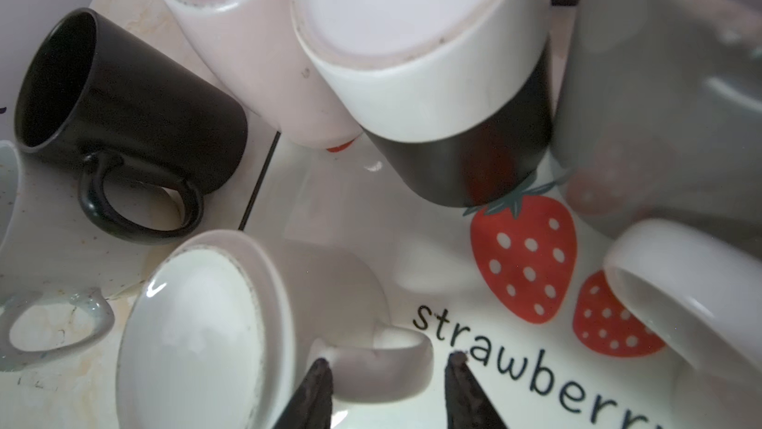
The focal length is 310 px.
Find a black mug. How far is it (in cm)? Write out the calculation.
Pixel: (113, 107)
Opposite edges: (79, 200), (169, 58)
Span in the image = √((169 - 79)² + (200 - 58)²) = 168 px
Real span ≈ 9.1 cm
Depth = focal length × real span / span in the image = 310 × 9.1 / 168 = 16.8 cm
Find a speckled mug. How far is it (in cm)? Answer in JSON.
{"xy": [33, 254], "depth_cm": 16.5}
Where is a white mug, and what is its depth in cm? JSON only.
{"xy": [243, 308], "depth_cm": 10.1}
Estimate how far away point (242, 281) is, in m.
0.10
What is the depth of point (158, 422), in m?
0.11
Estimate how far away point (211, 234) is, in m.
0.12
